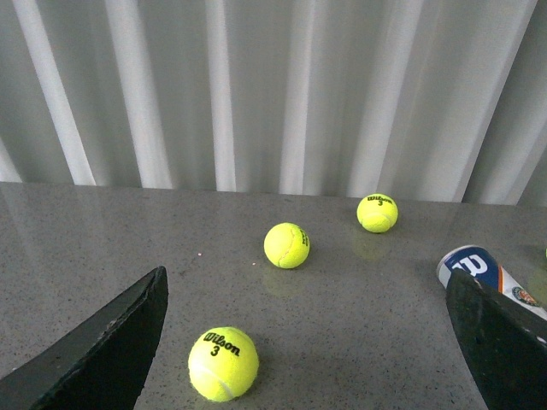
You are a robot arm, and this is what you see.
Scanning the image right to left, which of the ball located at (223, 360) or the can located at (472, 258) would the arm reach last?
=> the ball
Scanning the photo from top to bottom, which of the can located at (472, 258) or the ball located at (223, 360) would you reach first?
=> the can
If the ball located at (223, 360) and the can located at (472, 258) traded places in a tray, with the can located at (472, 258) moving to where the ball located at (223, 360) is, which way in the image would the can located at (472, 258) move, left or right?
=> left
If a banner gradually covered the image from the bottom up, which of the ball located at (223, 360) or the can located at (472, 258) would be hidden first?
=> the ball
